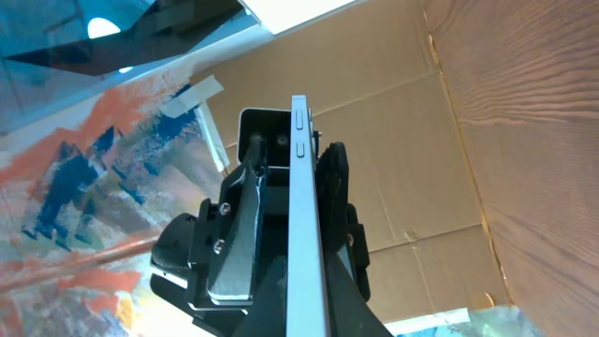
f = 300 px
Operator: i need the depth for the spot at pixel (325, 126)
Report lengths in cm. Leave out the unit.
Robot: 76
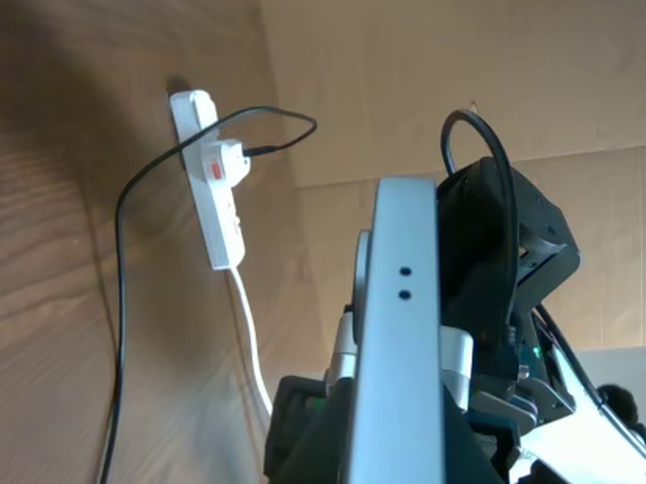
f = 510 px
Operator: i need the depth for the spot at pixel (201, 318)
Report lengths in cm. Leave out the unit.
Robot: 58
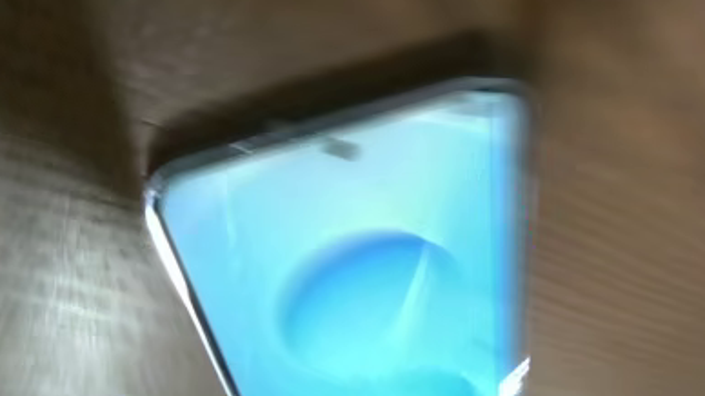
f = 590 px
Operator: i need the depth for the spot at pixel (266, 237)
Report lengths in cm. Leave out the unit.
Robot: 12
